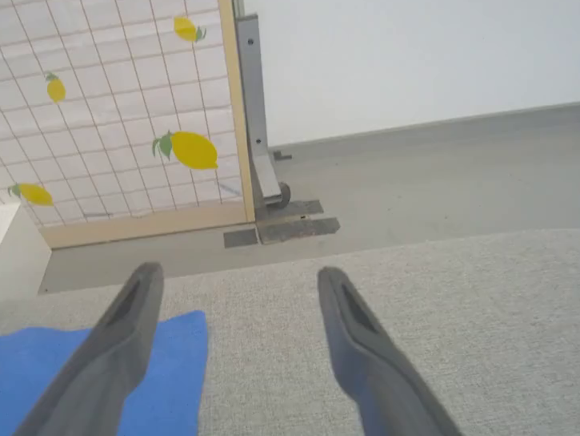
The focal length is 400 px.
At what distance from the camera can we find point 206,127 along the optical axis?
63.3cm

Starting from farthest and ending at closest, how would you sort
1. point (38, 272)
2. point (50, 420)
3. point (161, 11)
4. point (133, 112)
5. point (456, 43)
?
1. point (456, 43)
2. point (38, 272)
3. point (133, 112)
4. point (161, 11)
5. point (50, 420)

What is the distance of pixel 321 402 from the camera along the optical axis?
0.697 feet

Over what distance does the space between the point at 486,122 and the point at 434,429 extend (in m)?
1.00

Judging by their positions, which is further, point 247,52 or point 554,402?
point 247,52

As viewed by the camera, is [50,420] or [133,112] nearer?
[50,420]

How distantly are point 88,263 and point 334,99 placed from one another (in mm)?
587

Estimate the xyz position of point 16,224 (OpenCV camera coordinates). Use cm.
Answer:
(-48.9, 0.9, 63.4)

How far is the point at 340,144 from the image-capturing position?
91.2 centimetres

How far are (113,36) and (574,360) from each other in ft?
1.93

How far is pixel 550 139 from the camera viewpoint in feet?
3.11

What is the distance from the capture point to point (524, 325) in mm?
255

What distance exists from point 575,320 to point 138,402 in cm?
26.4

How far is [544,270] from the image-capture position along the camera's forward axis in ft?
0.96

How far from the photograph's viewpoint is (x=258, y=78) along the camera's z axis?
74.4 centimetres

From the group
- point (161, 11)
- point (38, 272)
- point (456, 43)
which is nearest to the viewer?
point (161, 11)

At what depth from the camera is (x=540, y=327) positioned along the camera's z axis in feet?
0.83

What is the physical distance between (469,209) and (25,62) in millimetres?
783

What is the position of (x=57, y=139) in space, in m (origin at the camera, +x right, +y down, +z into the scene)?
(-0.379, -0.129, 0.595)

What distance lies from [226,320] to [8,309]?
17.8 centimetres

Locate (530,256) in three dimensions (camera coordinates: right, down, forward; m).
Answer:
(0.169, 0.028, 0.305)

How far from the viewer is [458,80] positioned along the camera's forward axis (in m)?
0.85

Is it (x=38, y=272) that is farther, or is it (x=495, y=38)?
(x=495, y=38)
